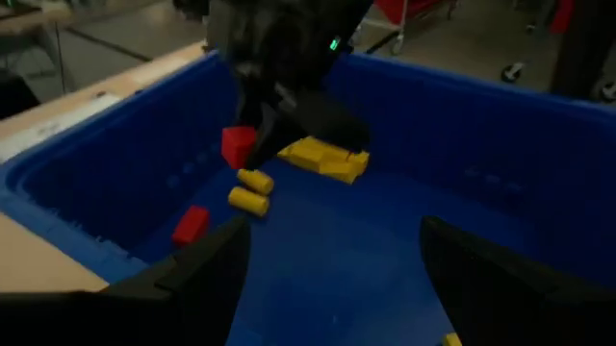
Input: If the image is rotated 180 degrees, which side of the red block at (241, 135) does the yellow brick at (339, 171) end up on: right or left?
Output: left
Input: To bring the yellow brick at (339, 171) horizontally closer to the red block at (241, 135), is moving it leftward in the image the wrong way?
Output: no
